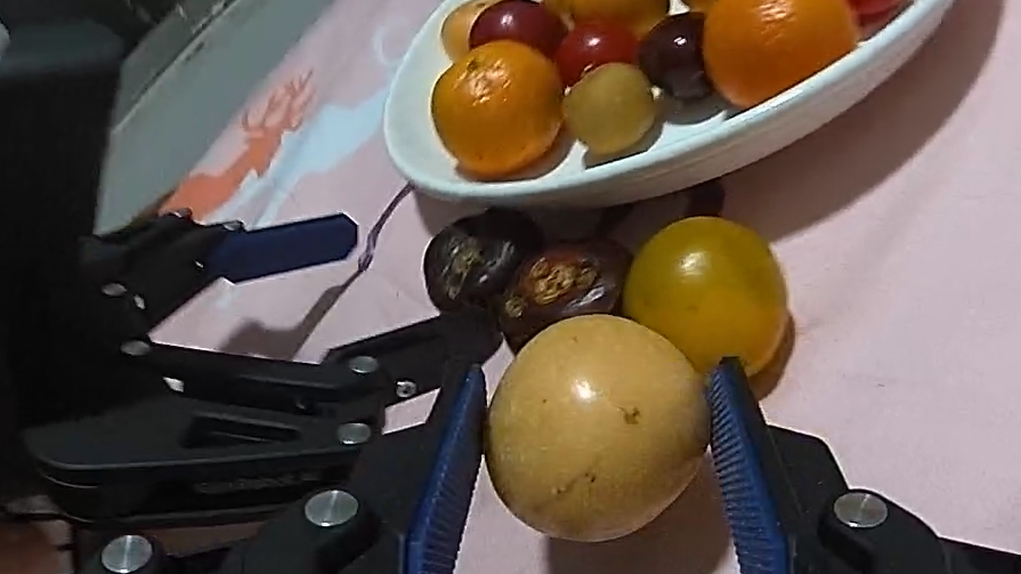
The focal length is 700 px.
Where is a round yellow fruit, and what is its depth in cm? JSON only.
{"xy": [597, 418], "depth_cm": 10.4}
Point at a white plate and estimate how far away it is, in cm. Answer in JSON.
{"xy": [705, 145], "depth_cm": 16.6}
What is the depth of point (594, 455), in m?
0.10
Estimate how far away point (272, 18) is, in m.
1.38
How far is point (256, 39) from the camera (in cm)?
134.9
